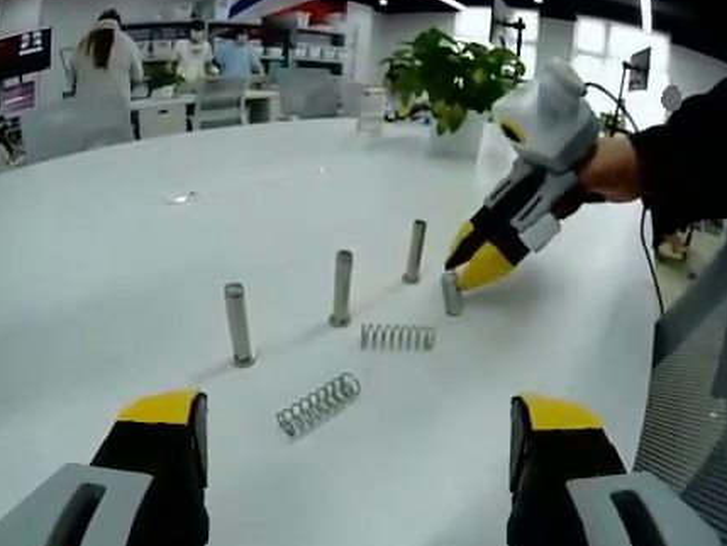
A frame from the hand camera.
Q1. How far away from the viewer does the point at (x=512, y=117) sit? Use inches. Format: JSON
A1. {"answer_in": 9.6}

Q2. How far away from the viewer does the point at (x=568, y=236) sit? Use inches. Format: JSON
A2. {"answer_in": 18.0}

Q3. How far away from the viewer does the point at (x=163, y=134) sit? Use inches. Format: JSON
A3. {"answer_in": 95.4}

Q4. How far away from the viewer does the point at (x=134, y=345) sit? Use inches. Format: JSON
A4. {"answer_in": 8.7}

